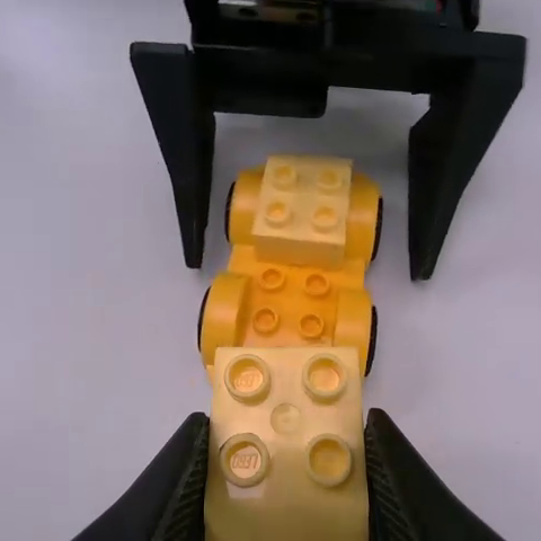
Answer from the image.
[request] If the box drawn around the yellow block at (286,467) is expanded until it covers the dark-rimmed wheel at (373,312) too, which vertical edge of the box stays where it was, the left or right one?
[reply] left
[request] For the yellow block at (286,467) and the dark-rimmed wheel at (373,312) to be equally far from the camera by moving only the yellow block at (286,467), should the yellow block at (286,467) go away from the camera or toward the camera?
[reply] away from the camera
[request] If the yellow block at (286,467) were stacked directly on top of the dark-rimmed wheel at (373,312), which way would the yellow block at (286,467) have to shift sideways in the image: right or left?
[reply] right
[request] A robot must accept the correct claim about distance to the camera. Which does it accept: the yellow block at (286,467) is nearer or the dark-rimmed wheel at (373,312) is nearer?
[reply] the yellow block is nearer
